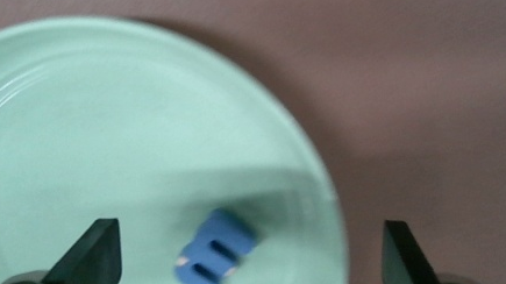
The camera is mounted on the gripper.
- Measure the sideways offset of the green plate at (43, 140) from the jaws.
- left: 9.4 centimeters
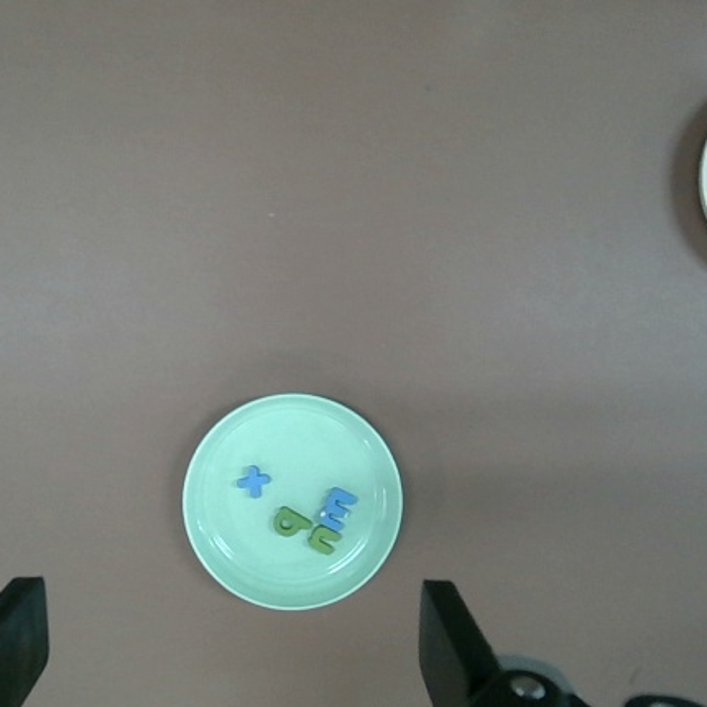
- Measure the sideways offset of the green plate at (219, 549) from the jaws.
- left: 4.1 centimeters
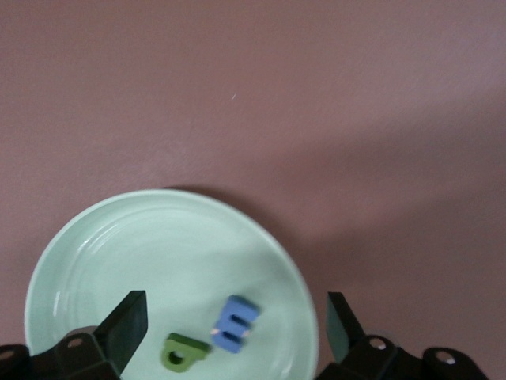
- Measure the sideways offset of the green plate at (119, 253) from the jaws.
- left: 8.9 centimeters
